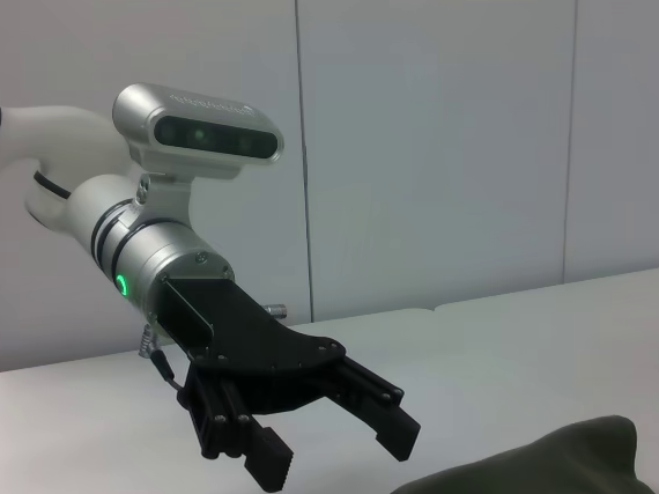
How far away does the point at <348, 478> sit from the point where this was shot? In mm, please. 535 mm
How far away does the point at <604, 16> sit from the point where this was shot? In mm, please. 942 mm
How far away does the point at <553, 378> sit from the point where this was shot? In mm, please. 698 mm
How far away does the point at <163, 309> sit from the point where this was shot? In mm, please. 443 mm
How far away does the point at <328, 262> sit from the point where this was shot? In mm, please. 902 mm
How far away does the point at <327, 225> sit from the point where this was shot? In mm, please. 890 mm
